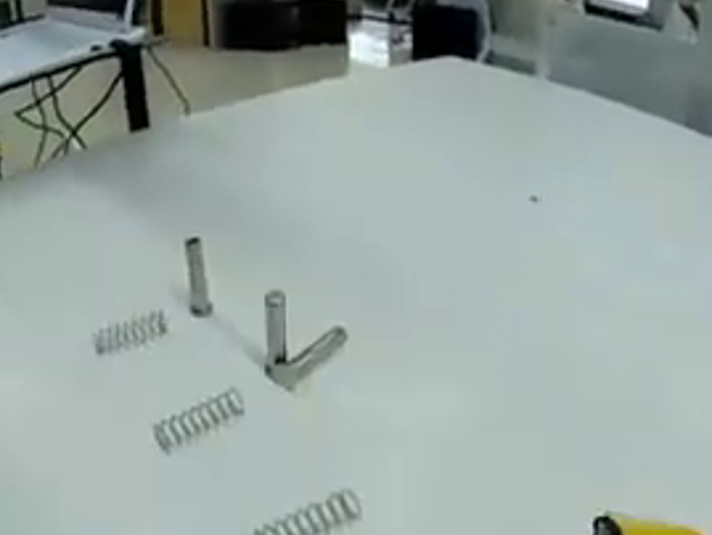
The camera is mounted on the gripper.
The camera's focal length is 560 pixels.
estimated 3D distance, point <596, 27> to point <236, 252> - 107.9 centimetres.
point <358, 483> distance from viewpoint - 27.9 centimetres.
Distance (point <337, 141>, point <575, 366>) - 44.1 centimetres.
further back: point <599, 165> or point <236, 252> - Point <599, 165>.
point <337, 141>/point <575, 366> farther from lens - Point <337, 141>.
